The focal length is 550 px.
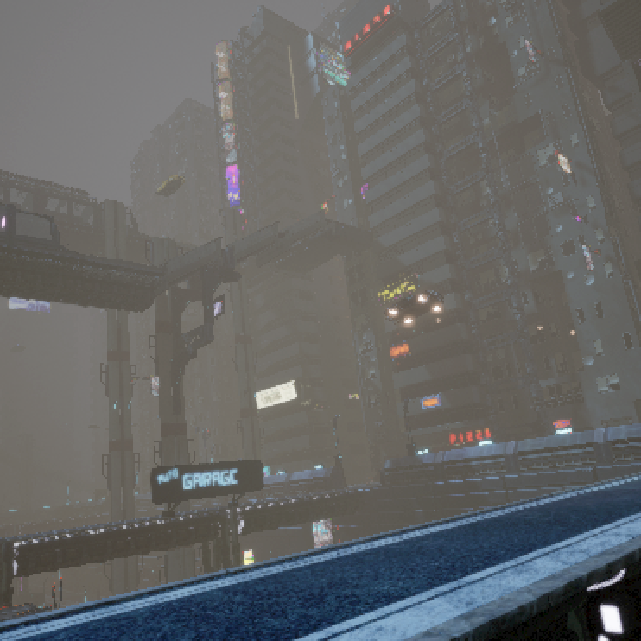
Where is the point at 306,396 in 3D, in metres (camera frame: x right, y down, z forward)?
(-1.68, 9.83, 70.42)

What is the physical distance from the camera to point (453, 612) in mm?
4359

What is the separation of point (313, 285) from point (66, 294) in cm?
4114

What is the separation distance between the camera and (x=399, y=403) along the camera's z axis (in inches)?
2202

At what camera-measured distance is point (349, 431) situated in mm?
73989

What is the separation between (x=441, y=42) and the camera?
58478mm

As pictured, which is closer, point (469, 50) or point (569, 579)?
point (569, 579)

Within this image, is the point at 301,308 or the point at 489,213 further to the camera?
the point at 301,308

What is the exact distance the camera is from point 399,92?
198 ft

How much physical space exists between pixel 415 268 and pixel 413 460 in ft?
70.0

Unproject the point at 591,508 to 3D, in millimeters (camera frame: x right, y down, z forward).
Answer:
(5002, 3480, 10043)

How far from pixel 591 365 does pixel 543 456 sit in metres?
13.7

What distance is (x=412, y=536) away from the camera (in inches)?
365

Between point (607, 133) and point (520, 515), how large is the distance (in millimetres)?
58750

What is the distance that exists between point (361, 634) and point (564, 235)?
49709mm

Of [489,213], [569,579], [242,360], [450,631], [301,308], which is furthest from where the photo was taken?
[301,308]

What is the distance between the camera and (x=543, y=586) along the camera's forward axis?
4635mm

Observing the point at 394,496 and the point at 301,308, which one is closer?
the point at 394,496

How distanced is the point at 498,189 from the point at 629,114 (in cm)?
1209

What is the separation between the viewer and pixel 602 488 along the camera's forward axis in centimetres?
1443

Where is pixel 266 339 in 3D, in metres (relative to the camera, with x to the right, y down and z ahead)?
(-7.41, 2.79, 77.46)

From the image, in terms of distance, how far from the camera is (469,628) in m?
3.75

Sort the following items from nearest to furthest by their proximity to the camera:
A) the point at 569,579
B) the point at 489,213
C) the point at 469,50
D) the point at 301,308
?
1. the point at 569,579
2. the point at 489,213
3. the point at 469,50
4. the point at 301,308
